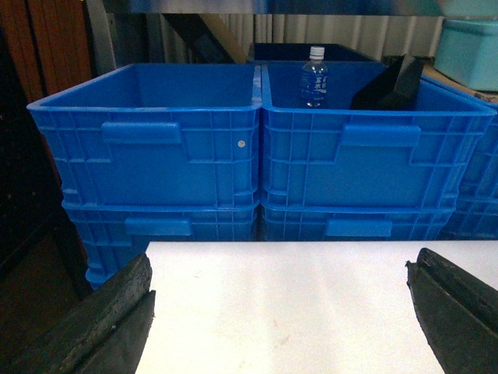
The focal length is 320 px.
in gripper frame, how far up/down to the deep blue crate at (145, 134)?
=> Down 73 millimetres
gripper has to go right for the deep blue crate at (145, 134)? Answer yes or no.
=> No
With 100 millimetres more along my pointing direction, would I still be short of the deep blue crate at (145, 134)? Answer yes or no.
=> Yes
